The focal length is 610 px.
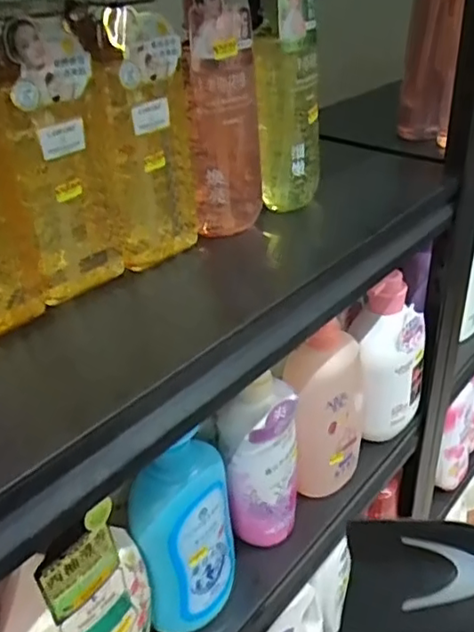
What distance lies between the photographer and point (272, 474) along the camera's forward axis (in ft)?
2.041

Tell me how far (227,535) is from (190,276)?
0.261 m

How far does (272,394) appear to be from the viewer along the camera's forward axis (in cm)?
60.6

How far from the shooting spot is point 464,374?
3.368 feet

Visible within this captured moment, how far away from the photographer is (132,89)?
1.472 ft

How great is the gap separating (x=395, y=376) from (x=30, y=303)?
0.449m

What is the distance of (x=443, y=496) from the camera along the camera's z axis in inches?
45.61

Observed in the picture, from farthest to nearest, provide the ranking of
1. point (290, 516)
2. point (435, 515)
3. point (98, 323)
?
point (435, 515) → point (290, 516) → point (98, 323)

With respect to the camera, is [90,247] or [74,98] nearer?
[74,98]

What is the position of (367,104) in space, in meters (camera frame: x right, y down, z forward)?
(0.191, -0.309, 0.878)

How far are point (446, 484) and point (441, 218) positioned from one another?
680 millimetres

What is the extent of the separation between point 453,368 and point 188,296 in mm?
634

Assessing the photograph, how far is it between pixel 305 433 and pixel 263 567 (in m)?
0.146

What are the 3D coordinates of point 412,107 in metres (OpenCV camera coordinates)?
(0.248, -0.295, 0.848)

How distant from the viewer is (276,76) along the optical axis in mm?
550

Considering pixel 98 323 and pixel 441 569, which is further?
pixel 98 323

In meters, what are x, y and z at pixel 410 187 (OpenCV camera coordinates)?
(0.183, -0.136, 0.638)

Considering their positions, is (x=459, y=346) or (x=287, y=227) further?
(x=459, y=346)

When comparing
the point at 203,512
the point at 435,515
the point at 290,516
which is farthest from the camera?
the point at 435,515

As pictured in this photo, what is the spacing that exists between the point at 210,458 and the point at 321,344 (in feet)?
0.593

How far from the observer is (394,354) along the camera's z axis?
2.372ft

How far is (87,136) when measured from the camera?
45.9cm

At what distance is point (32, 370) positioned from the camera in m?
0.433
